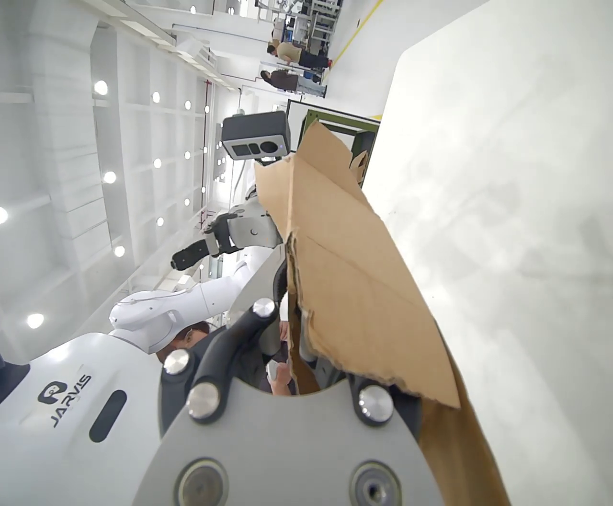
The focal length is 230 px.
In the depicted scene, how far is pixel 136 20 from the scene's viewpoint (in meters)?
3.306

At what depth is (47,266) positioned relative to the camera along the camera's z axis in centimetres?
326.9

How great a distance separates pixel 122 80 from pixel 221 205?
3629mm

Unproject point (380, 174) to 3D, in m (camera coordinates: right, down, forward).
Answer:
(0.199, -0.170, 0.563)

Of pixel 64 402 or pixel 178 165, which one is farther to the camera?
pixel 178 165

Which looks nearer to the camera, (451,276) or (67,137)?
(451,276)

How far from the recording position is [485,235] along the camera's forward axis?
0.260 m

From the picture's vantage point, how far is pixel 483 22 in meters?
0.277

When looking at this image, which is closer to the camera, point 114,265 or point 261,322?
point 261,322

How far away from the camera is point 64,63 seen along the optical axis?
2.891m

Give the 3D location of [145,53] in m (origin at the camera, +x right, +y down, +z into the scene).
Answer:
(-3.078, -3.792, 4.262)

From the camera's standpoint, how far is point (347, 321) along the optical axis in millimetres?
69

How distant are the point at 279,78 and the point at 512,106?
4830 mm

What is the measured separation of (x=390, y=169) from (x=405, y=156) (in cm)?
5.7

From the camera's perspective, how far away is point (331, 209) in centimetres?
11.6

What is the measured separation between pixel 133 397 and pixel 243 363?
0.396 metres

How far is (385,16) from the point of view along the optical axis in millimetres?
2141
